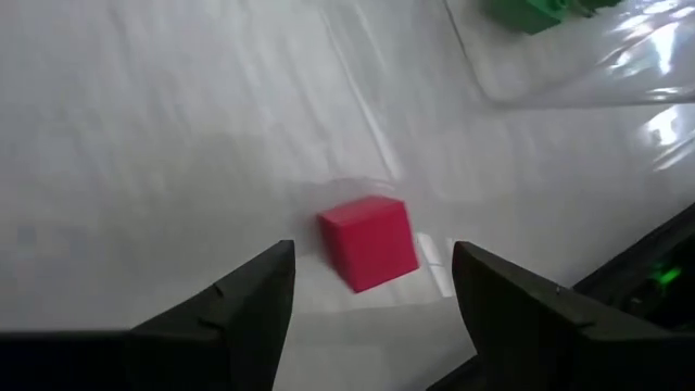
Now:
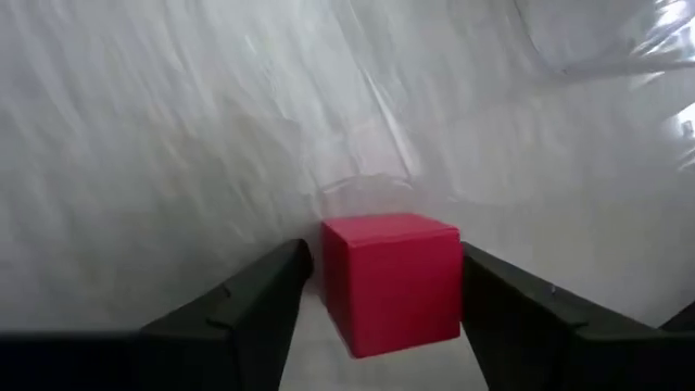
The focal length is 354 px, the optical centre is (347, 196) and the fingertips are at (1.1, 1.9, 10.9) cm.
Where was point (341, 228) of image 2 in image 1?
[331, 216]
